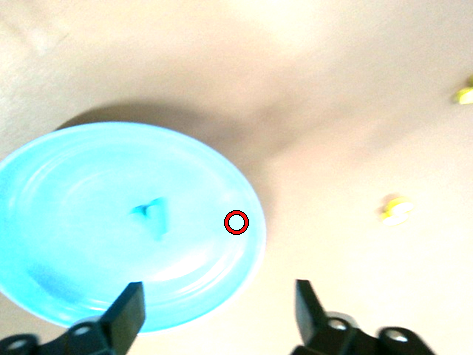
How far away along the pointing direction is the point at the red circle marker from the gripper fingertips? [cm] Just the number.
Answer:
7.0
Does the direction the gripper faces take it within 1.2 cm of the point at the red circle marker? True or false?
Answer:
false
